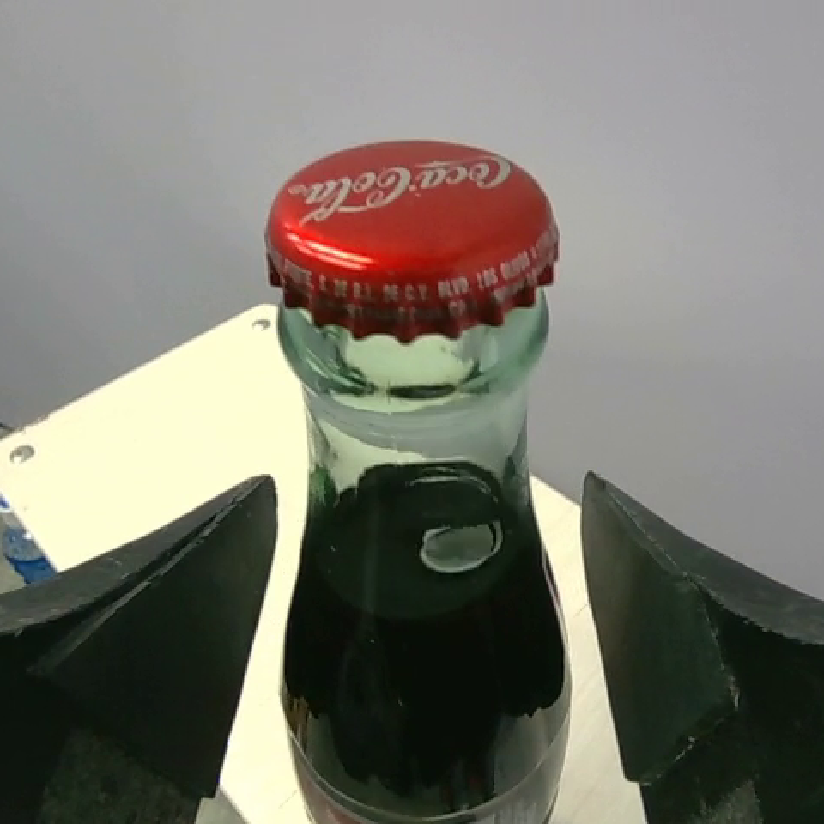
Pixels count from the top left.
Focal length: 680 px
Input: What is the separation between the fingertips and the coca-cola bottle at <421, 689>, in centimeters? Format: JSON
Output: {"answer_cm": 5.3}
